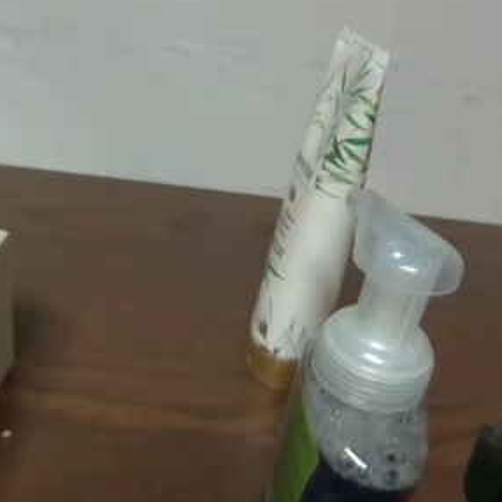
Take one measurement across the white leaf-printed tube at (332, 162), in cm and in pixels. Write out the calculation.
Physical size ≈ 20.4 cm
Endpoints: (272, 386), (366, 41)
Size in pixels = √((366 − 272)² + (386 − 41)²) = 358 px
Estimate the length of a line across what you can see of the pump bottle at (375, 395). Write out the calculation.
Physical size ≈ 4.5 cm
Endpoints: (299, 376), (423, 407)
Size in pixels = √((423 − 299)² + (407 − 376)²) = 128 px
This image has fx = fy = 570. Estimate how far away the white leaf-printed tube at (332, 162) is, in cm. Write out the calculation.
Depth = focal length × physical size / size in pixels = 570 × 20.4 / 358 = 32.5 cm
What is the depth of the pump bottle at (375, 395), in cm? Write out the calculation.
Depth = focal length × physical size / size in pixels = 570 × 4.5 / 128 = 20.0 cm
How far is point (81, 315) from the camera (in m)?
0.40
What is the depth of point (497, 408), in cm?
36.4
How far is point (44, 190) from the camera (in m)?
0.57
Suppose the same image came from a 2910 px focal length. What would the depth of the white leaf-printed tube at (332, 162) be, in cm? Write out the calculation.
Depth = focal length × physical size / size in pixels = 2910 × 20.4 / 358 = 165.8 cm
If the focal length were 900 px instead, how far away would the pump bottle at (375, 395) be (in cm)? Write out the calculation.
Depth = focal length × physical size / size in pixels = 900 × 4.5 / 128 = 31.6 cm
